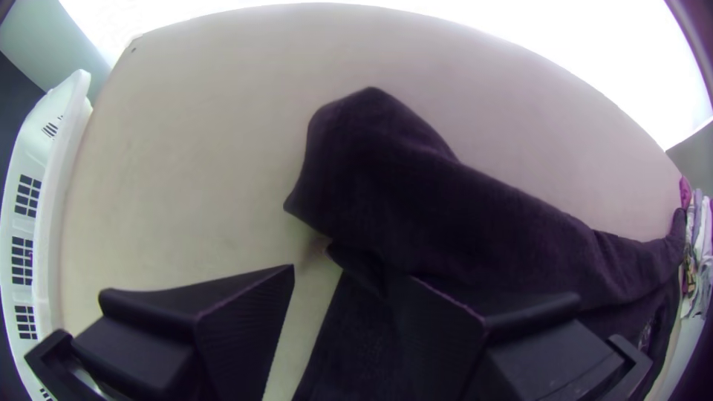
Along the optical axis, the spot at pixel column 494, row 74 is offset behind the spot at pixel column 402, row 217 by 3.3 cm.
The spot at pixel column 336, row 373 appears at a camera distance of 10.4 cm.
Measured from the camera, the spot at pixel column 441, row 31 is 15.6 cm away.
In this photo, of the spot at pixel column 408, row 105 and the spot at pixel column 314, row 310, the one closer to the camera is the spot at pixel column 314, row 310.
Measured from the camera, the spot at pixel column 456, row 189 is 11.3 cm away.
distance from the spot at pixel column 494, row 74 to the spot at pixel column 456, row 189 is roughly 11.5 cm
